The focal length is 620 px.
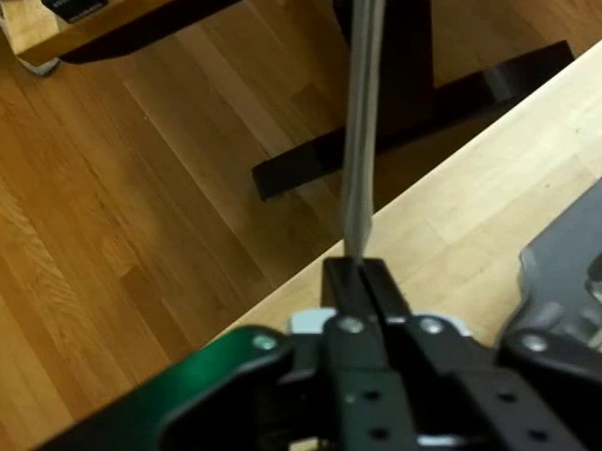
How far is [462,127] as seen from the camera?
126.3cm

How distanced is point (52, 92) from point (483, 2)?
1039mm

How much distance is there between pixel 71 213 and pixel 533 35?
1101mm

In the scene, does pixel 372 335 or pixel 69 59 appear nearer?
pixel 372 335

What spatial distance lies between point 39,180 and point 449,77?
1.005 meters

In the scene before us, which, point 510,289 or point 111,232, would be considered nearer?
point 510,289

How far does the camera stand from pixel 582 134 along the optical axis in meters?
0.393

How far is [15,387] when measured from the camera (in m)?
1.477

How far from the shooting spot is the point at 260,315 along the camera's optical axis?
1.380 feet

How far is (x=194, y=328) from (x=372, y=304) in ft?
4.231

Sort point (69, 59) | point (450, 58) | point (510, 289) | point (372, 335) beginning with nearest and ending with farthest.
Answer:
point (372, 335) → point (510, 289) → point (69, 59) → point (450, 58)

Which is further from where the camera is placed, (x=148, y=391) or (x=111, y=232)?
(x=111, y=232)

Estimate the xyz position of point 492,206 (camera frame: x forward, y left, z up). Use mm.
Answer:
(399, -117, 12)

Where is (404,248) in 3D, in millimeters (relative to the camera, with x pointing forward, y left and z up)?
(407, -65, -15)

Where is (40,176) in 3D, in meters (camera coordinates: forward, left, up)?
(1.534, 0.662, 0.125)

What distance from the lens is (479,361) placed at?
121 mm

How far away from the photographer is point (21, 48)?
49.5 centimetres

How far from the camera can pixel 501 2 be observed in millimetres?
1317

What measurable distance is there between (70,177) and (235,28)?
1.786ft

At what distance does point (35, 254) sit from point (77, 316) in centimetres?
20.1

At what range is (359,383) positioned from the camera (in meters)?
0.102

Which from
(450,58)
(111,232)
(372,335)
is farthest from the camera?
(111,232)

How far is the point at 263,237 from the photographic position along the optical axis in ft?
4.525
